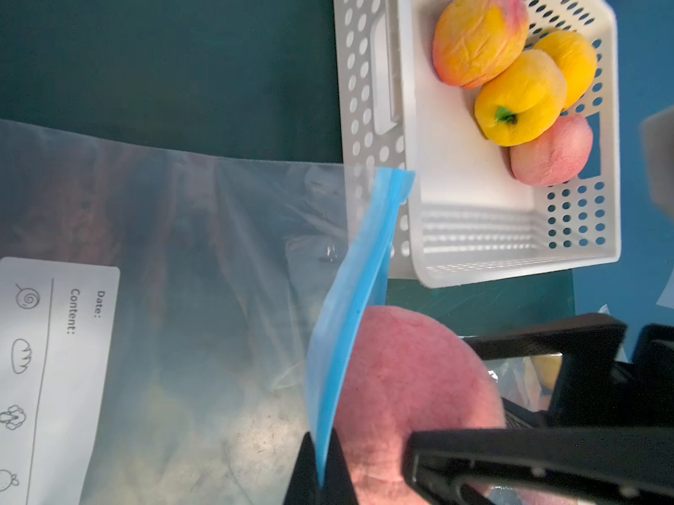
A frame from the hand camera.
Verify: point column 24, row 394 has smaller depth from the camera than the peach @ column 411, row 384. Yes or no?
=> No.
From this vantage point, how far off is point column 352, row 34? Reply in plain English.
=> The z-distance from the camera to point column 352, row 34 is 0.203 m.
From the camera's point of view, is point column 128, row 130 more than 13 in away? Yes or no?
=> No.
